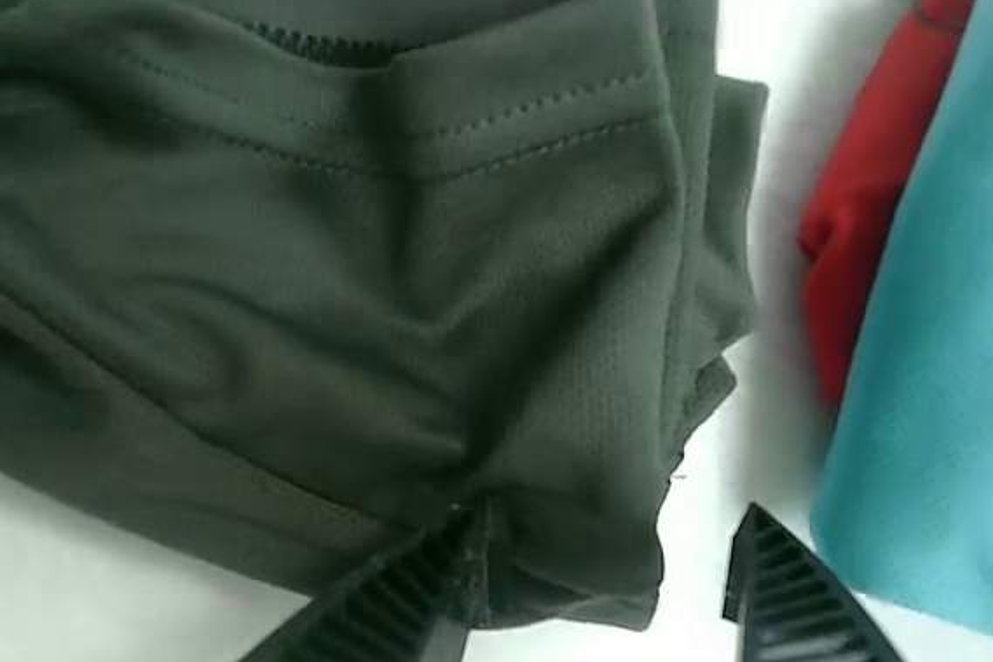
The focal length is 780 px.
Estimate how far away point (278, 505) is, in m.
0.130
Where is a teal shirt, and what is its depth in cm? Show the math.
Location: (985, 343)
Edges: (950, 77), (950, 619)
Size in the image = 619 - 77 = 542 px
Actual size: about 9.4 cm
Distance = focal length * actual size / size in the image = 780 * 9.4 / 542 = 13.5 cm
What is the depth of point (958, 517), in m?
0.124
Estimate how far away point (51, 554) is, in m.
0.128
